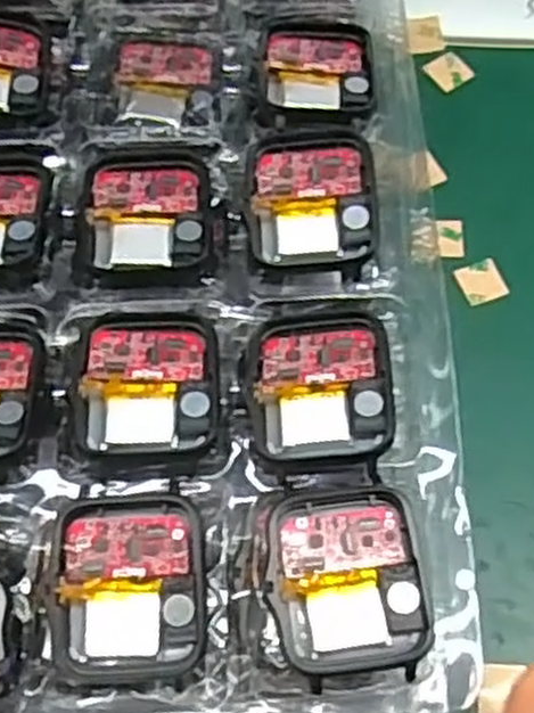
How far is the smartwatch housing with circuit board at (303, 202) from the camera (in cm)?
25.8
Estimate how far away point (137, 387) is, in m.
0.23
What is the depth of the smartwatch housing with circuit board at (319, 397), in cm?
23.2
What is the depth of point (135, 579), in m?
0.21
